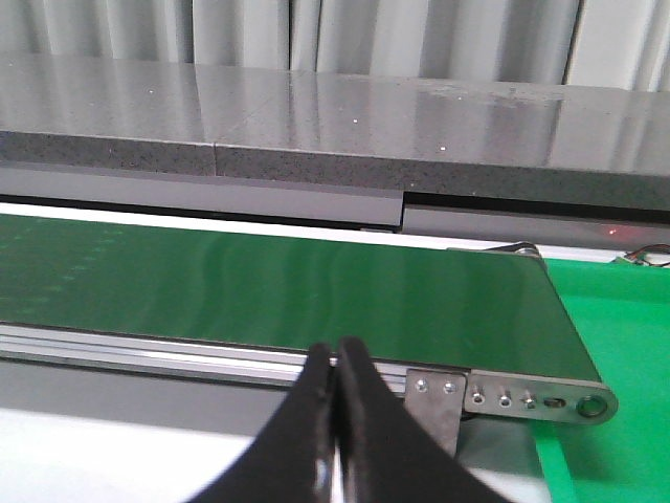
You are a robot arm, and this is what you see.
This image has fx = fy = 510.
Let me check the distance from the surface at [157, 249] to the green bin at [617, 347]. Give it in millimetres. Leave out the unit.

383

Let me check the distance from the surface at [97, 276] to the surface at [558, 264]. Give it in millimetres. Leave out the unit.

405

Let me check the distance from the surface at [510, 458] to the surface at [513, 34]. Give it in millimetres. Leave out the unit.

1055

Let me check the distance from the surface at [86, 166] to the surface at [660, 373]. Give it in millimetres. Leave out the unit.

619

